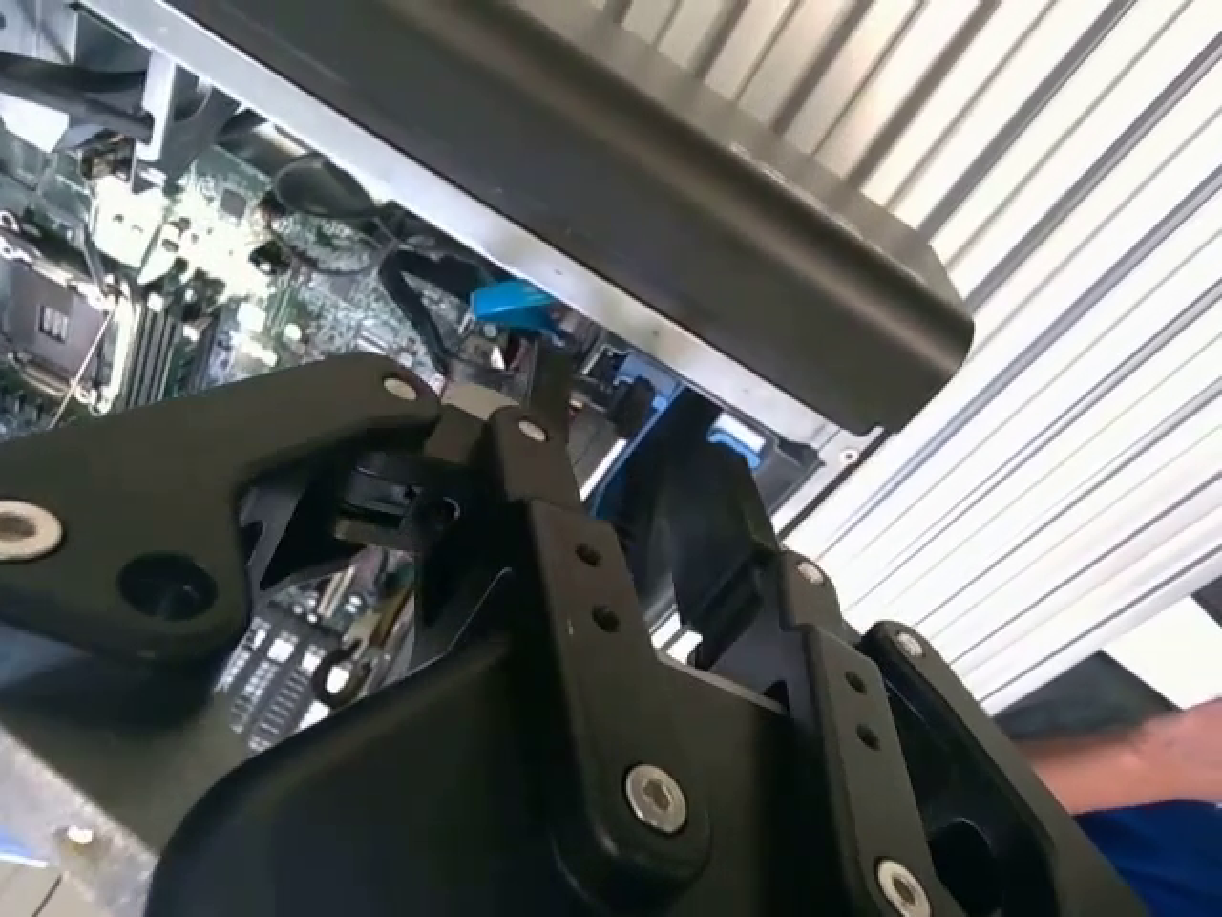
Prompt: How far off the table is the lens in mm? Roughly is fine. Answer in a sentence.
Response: The camera is at 342 millimetres.

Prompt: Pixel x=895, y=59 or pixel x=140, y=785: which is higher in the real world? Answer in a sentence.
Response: Pixel x=140, y=785 is higher.

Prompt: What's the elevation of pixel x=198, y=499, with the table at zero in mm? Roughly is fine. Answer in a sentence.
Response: Its height is 290 millimetres.

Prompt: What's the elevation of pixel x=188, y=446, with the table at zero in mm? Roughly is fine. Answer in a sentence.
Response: It's 283 millimetres up.

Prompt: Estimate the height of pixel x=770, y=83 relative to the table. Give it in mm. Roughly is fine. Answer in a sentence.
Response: It's 0 millimetres up.

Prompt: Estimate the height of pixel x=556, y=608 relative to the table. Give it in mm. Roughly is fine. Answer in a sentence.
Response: Its height is 288 millimetres.

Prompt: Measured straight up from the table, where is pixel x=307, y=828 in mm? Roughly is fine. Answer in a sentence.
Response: It's 314 millimetres up.

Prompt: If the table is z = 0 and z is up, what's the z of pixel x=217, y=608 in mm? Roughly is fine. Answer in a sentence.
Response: Its height is 300 millimetres.

